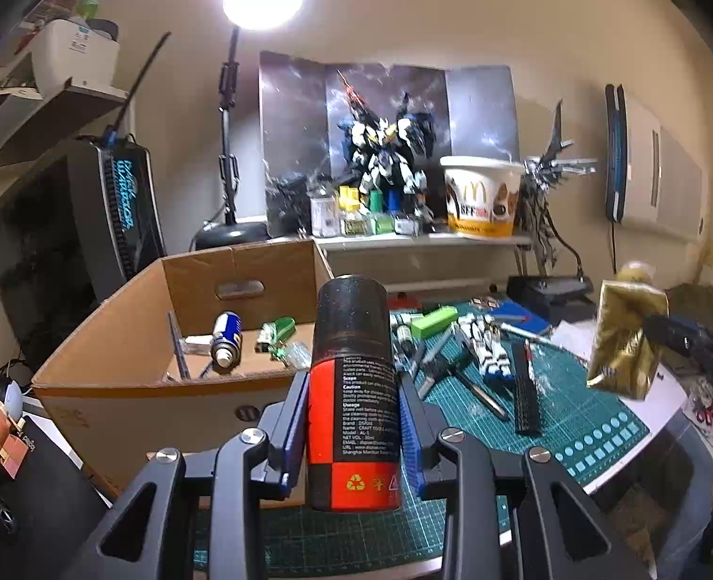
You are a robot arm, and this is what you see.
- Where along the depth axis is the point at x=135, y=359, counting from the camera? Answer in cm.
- 28.4 centimetres
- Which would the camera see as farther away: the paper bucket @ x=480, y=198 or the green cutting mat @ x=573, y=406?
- the paper bucket
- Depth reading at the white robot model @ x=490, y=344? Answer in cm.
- 37.0 centimetres
